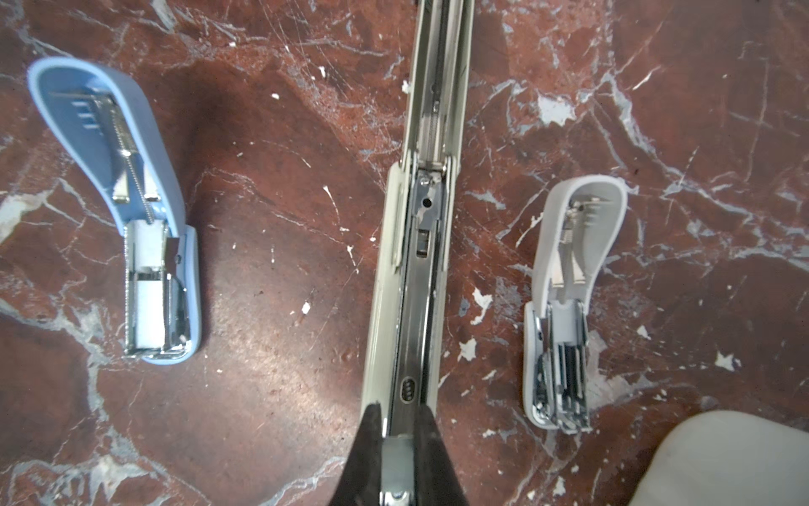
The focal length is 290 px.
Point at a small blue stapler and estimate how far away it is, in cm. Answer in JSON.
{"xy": [127, 219], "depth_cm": 11.8}
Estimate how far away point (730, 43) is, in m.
0.16
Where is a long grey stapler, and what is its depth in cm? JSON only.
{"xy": [416, 262], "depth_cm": 11.7}
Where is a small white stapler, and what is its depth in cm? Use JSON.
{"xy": [565, 307], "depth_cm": 13.1}
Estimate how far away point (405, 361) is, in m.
0.12
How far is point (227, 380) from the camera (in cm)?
13.6
